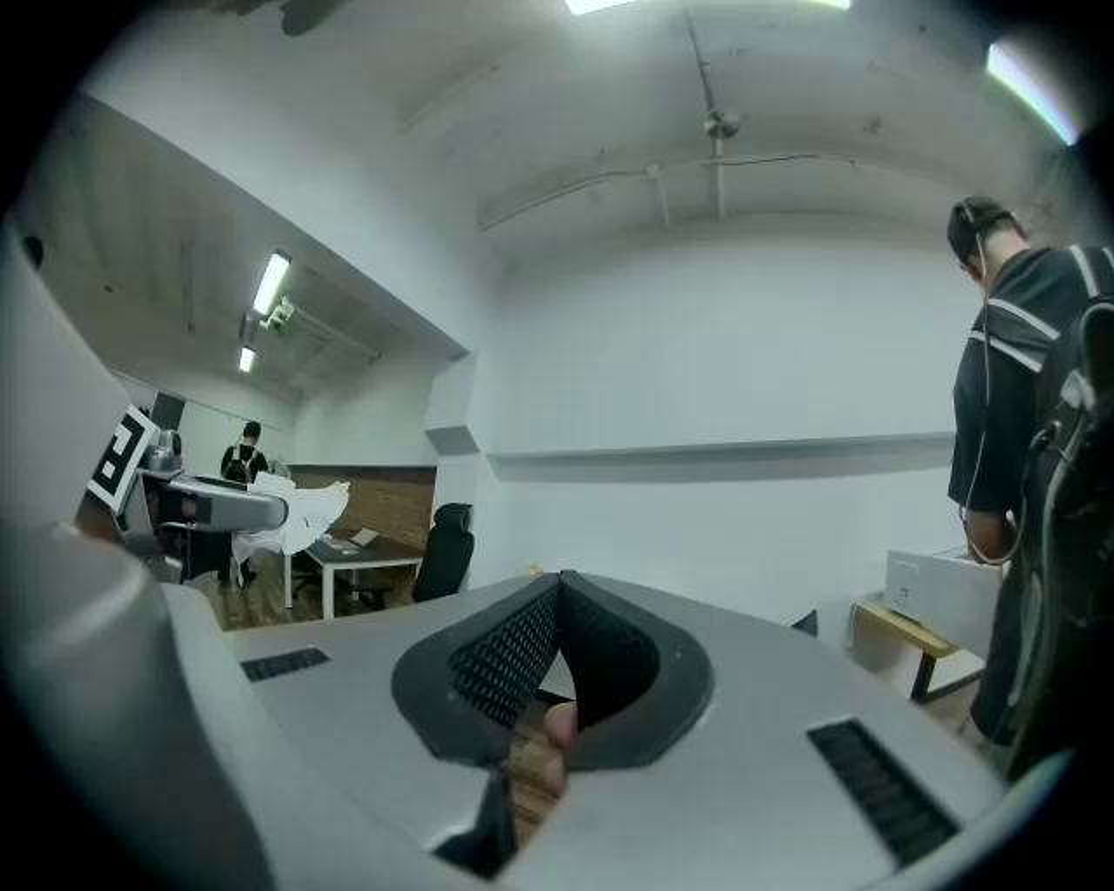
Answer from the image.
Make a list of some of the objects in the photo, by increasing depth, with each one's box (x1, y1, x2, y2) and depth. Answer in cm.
black office chair: [355, 503, 473, 611], 132.3 cm
white desk: [284, 536, 423, 620], 159.2 cm

